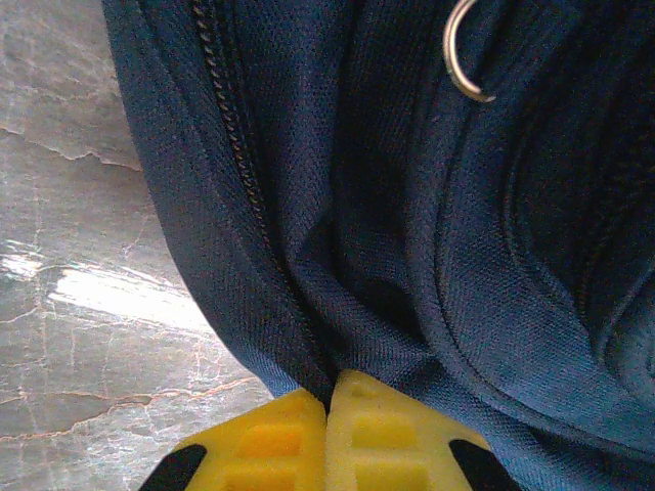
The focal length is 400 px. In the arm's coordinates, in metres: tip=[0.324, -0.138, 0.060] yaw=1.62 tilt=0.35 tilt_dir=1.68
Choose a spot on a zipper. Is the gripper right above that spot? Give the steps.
Zipper: pixel (241, 153)
Where the gripper would land: (317, 375)
Gap right in the picture ≈ -0.010 m
Gap up in the picture ≈ 0.052 m
Picture right, in the arm's axes = (cos(yaw), sin(yaw)) = (cos(1.62), sin(1.62)) = (-0.049, 0.999)
Picture up, in the arm's axes = (-sin(yaw), cos(yaw)) = (-0.999, -0.049)
Move = gap right × picture right + gap up × picture up = -0.010 × (-0.049, 0.999) + 0.052 × (-0.999, -0.049) = (-0.051, -0.013) m
Goal = tip + move = (0.324, -0.138) + (-0.051, -0.013) = (0.273, -0.151) m
Distance to move = √((-0.051)² + (-0.013)²) = 0.053 m
Lined up (within 0.02 m)? 0.053 ≥ 0.02, so no
